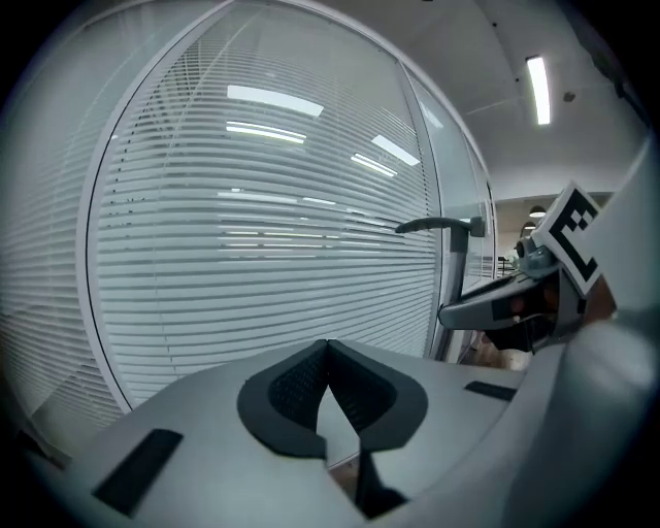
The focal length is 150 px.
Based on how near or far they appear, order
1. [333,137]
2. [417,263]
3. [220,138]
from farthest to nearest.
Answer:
[417,263] → [333,137] → [220,138]

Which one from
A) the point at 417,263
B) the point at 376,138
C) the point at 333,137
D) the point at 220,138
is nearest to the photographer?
the point at 220,138

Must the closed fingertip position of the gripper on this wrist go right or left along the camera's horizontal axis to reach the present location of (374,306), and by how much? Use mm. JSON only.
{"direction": "right", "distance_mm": 120}

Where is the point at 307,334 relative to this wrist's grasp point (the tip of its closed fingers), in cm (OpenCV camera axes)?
(-5.4, 10.1, 21.0)

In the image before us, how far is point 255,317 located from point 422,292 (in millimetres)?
578

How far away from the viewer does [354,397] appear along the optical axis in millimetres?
72

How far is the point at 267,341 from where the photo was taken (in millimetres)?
279

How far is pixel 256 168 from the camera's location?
26.3 centimetres

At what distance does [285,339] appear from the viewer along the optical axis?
29.6 cm

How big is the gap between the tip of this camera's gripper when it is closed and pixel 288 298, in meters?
0.211

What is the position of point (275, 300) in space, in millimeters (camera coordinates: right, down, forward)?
(-103, 71, 288)

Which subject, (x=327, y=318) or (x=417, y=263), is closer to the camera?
(x=327, y=318)

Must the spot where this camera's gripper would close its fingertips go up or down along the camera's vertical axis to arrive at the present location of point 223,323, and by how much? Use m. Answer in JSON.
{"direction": "down", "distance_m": 0.054}

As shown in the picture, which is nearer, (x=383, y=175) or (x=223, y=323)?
(x=223, y=323)

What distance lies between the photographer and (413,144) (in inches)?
21.17

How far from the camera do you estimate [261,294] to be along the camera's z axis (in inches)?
10.83

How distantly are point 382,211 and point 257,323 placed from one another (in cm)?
42.5

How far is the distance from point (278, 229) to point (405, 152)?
0.594m

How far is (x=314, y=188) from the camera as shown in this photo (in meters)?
0.324

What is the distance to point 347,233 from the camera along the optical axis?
36.9 centimetres

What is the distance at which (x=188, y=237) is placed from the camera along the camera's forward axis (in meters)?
0.211

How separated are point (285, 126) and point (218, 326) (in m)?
0.445

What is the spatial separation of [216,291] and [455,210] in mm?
1072

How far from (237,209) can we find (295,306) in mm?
218

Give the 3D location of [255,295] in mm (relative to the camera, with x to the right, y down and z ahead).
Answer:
(-137, 58, 270)

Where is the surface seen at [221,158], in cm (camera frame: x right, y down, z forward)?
(-20.6, -20.3, 22.8)

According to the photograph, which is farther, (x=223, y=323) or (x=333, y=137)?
(x=333, y=137)
